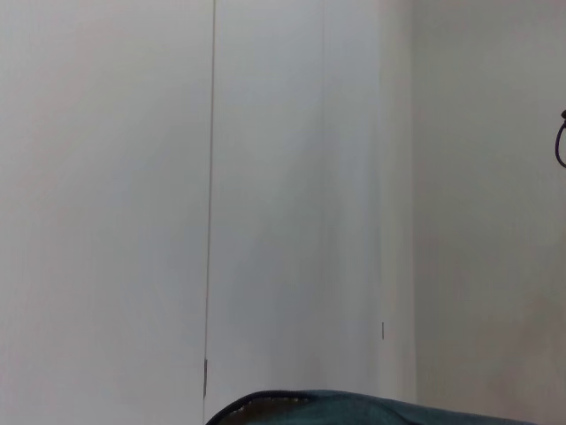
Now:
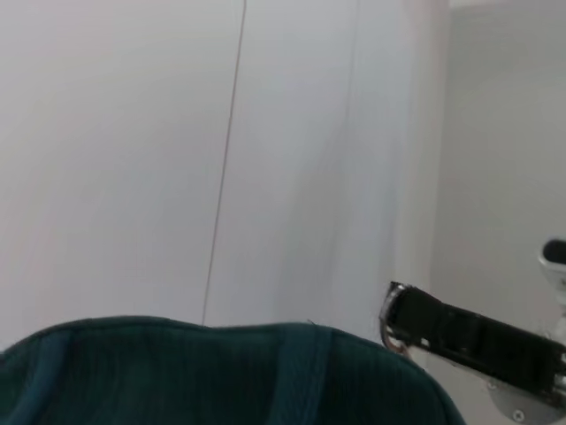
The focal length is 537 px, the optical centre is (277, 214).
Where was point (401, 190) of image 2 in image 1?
[380, 170]
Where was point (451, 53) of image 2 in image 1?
[412, 24]
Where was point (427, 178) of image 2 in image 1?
[402, 153]
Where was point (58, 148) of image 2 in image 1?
[40, 185]
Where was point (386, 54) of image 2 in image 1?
[352, 34]
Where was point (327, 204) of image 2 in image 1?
[312, 197]
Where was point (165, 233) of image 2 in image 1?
[159, 255]
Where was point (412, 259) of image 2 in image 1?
[396, 237]
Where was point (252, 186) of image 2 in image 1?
[239, 191]
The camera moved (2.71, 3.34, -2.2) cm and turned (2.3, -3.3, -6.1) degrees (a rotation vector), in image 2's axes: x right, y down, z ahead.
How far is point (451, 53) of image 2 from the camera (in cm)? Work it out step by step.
Match in image 1: (412, 24)
Lens distortion: small
Without the rotation = (412, 24) rotated by (-2.3, 3.3, 6.1) degrees = (462, 62)
Shift in x = 462 - 451 = 11 px
Pixels from centre = 462 - 277 = 185 px
Depth = (focal length * move right - pixels from centre * move ahead) / shift = (537 * 2.71 - 185 * (-2.2)) / 11 = (1455.27 - (-407)) / 11 = 1862.27 / 11 = 169.3 cm
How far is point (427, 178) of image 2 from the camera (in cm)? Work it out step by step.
Match in image 1: (402, 153)
Lens distortion: small
Without the rotation = (402, 153) rotated by (-2.3, 3.3, 6.1) degrees = (439, 189)
Shift in x = 439 - 427 = 12 px
Pixels from centre = 439 - 277 = 162 px
Depth = (focal length * move right - pixels from centre * move ahead) / shift = (537 * 2.71 - 162 * (-2.2)) / 12 = (1455.27 - (-356.4)) / 12 = 1811.67 / 12 = 151.0 cm
